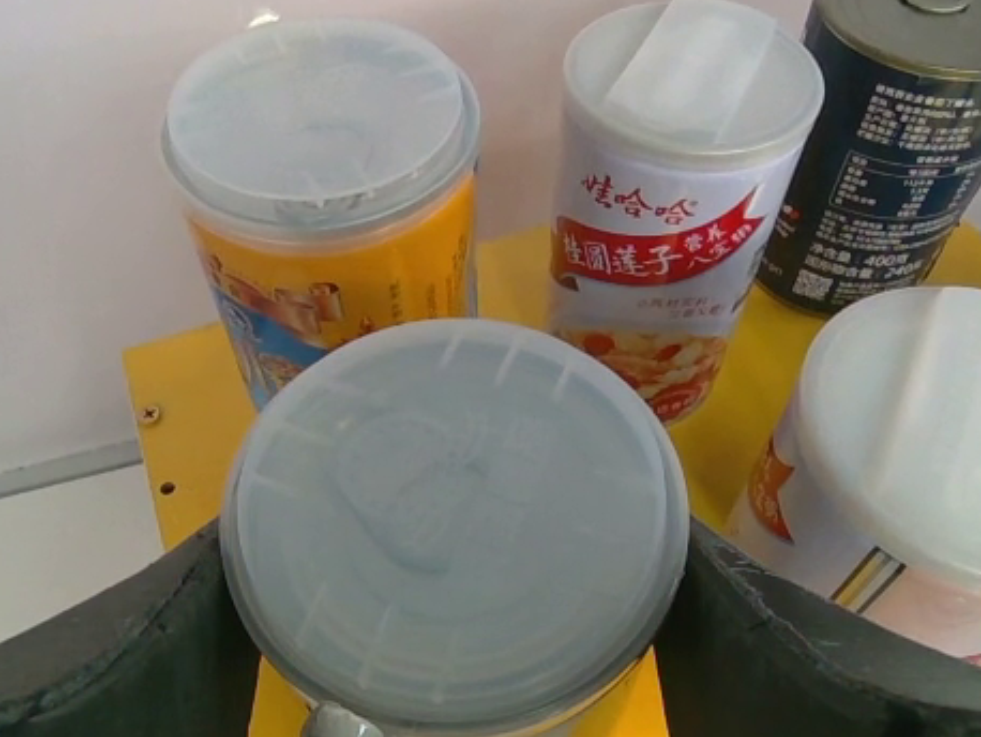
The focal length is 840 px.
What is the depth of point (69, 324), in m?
0.604
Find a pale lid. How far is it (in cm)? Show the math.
Location: (457, 510)
Edge pixels: (233, 470), (676, 581)
Span in the image = sqrt((676 - 233)**2 + (581 - 470)**2) = 457 px
Physical span ~ 6.3 cm
Distance from the camera = focal length * physical span / span in the image = 840 * 6.3 / 457 = 11.6 cm
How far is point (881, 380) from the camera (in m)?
0.156
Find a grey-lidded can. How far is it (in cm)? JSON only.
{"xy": [939, 39], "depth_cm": 24.8}
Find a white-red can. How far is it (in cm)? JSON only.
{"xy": [690, 95], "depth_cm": 20.6}
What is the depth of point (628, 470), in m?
0.117
